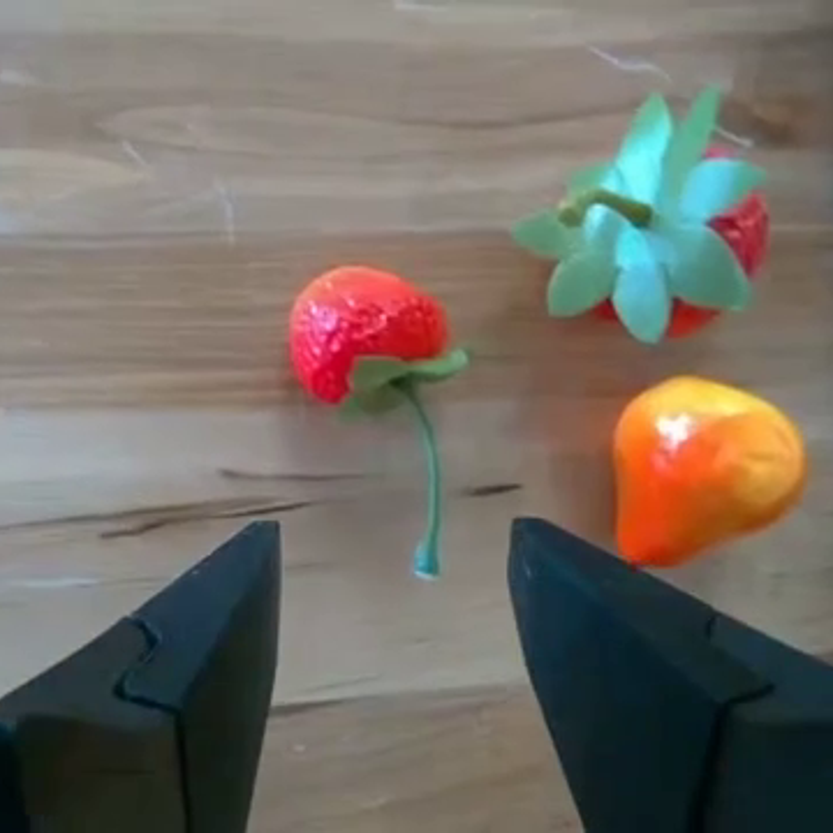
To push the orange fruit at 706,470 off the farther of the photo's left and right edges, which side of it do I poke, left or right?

right

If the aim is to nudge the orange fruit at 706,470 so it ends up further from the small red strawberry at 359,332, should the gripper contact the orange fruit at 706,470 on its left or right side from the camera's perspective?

left

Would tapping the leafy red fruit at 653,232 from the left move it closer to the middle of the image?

no

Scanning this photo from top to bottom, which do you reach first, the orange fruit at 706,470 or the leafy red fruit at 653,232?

the leafy red fruit

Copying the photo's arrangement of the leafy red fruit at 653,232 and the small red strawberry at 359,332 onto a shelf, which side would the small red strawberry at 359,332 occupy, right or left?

left

